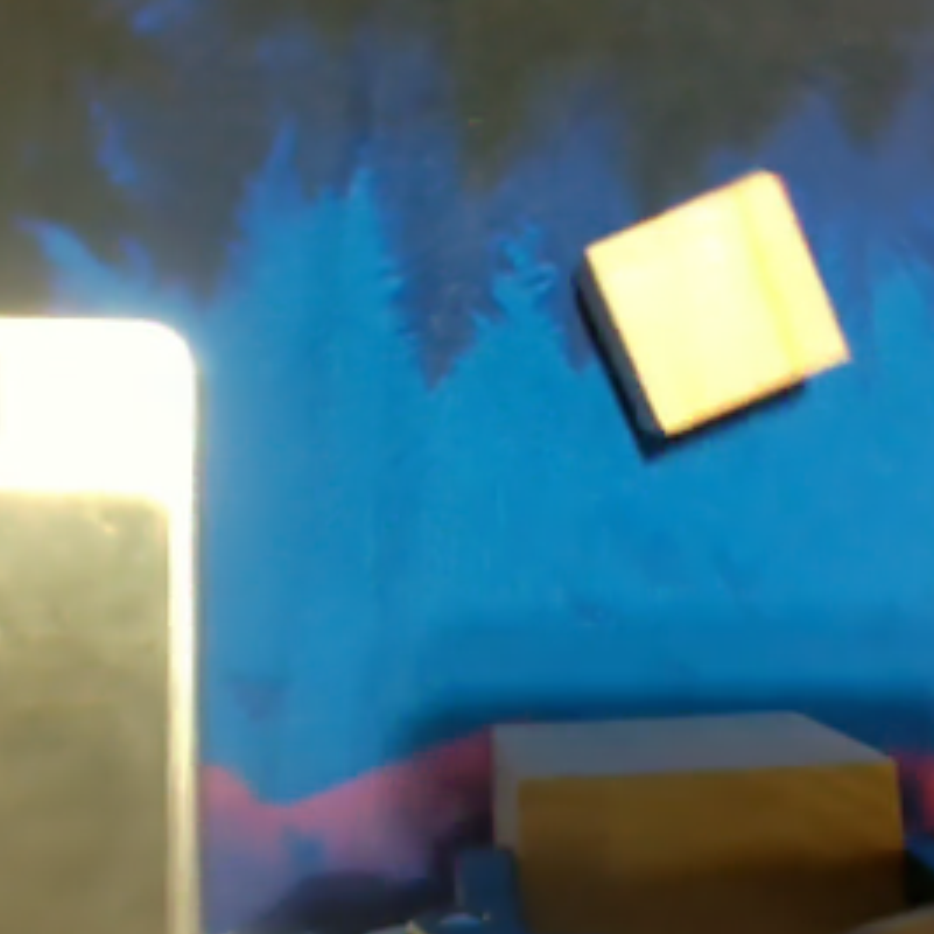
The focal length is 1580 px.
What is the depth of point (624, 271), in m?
0.232
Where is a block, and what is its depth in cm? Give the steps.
Position in the image: (697, 830)
Opposite edges: (521, 865), (899, 847)
Size in the image = √((899 - 521)² + (865 - 847)²) = 378 px
Actual size ≈ 4.3 cm
Depth = focal length × actual size / size in the image = 1580 × 4.3 / 378 = 18.0 cm
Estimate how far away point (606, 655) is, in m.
0.265
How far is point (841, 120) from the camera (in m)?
0.260
